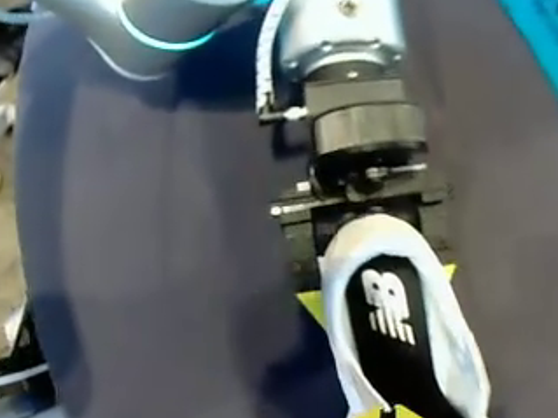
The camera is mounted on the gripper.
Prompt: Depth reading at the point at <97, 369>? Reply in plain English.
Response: About 328 mm.

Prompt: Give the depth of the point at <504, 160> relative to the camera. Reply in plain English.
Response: The camera is 304 mm from the point at <504, 160>.

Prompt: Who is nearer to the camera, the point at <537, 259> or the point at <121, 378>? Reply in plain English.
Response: The point at <537, 259>, I think.

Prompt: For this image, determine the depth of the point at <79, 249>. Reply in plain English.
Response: Roughly 358 mm.

